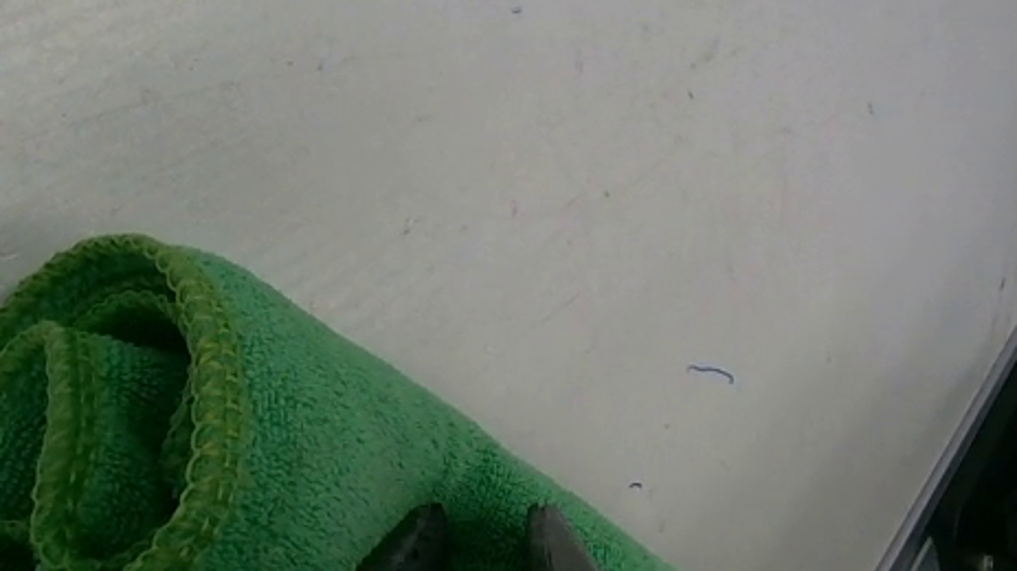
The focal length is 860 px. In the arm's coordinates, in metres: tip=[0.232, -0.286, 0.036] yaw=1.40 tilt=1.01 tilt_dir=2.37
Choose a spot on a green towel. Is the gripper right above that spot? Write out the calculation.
Green towel: at (154, 457)
Spot straight below the gripper: (485, 517)
Gap right in the picture ~ -0.054 m
Gap up in the picture ~ 0.016 m
Picture right, in the arm's axes = (cos(yaw), sin(yaw)) = (cos(1.40), sin(1.40)) = (0.170, 0.985)
Picture up, in the arm's axes = (-sin(yaw), cos(yaw)) = (-0.985, 0.170)
Move = gap right * picture right + gap up * picture up = -0.054 * (0.170, 0.985) + 0.016 * (-0.985, 0.170) = (-0.025, -0.050) m
New position = tip + move = (0.232, -0.286) + (-0.025, -0.050) = (0.207, -0.336) m
Distance to move = sqrt((-0.025)**2 + (-0.050)**2) = 0.056 m
Lined up (within 0.02 m)? 0.056 >= 0.02, so no
